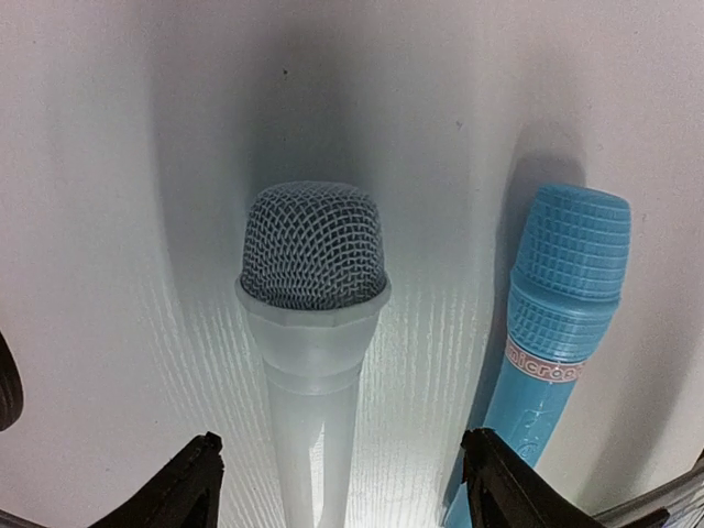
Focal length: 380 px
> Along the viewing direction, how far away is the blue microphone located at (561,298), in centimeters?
11.3cm
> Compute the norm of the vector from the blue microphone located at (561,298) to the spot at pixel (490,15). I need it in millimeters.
111mm
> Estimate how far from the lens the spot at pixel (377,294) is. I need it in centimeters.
11.2cm
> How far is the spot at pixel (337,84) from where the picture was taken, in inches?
5.0in
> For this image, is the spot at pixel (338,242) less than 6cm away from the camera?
nope
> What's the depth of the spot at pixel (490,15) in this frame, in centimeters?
11.9cm
